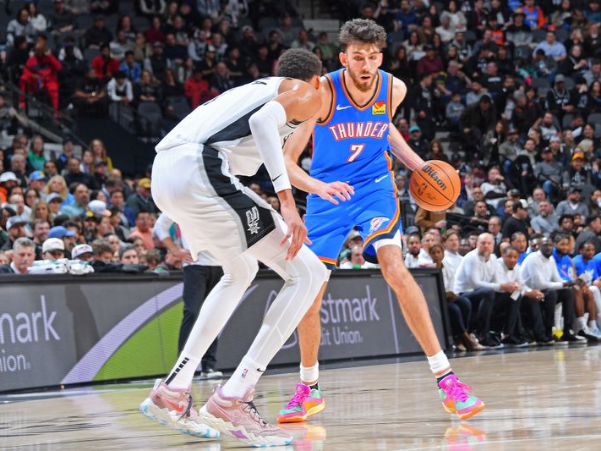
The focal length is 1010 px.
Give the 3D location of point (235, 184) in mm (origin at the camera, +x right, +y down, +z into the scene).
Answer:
(-324, -202, 5020)

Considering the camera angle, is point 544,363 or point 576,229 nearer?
point 544,363

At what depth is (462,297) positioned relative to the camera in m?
13.2

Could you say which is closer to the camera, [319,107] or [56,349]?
[319,107]

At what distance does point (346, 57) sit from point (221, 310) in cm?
214

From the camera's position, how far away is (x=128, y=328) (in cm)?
988

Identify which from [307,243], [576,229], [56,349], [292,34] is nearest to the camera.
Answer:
[307,243]

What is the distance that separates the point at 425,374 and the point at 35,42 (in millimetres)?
11497

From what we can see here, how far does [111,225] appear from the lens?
41.4ft

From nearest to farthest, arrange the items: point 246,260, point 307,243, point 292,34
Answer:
1. point 246,260
2. point 307,243
3. point 292,34

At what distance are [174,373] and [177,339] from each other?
18.0 ft

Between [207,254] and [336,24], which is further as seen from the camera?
[336,24]

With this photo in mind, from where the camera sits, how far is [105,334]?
31.7 ft

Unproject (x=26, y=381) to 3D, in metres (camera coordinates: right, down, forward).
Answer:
(-2.42, 1.37, 8.93)

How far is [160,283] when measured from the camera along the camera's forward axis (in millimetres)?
10309

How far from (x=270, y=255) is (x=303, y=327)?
4.94ft

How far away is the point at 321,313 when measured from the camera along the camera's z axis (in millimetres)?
11334

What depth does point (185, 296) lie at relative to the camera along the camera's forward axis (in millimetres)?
9703

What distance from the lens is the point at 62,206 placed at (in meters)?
13.1

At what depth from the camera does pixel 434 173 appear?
6583 mm

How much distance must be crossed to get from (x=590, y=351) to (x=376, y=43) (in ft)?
21.3

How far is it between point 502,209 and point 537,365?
8.24 m

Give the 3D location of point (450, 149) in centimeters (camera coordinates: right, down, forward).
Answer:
(294, -149, 1968)
